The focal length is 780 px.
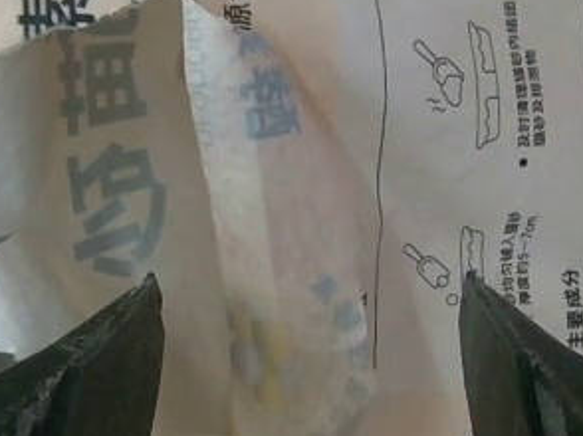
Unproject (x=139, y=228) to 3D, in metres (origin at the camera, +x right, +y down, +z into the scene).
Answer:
(-0.029, 0.002, 0.153)

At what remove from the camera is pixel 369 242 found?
14.9cm

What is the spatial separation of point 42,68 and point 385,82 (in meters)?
0.06

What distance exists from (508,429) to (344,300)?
4.6 centimetres

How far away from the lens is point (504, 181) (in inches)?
6.12

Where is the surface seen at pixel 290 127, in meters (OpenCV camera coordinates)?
(0.000, -0.015, 0.132)

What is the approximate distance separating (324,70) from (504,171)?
0.146 feet

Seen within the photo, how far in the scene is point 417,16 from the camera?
0.14 m

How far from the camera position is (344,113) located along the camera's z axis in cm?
14.1

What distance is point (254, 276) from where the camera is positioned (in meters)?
0.14

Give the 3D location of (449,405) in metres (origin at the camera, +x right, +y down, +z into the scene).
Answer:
(0.035, 0.041, 0.170)

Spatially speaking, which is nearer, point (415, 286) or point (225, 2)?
point (225, 2)

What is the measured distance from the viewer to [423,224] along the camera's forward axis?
0.505 ft

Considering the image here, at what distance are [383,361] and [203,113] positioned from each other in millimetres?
64

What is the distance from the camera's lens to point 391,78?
0.471ft

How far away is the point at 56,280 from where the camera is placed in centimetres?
14.4

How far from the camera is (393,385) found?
0.16m

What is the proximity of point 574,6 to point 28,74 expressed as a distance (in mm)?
106

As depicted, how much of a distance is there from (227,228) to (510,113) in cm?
6.2
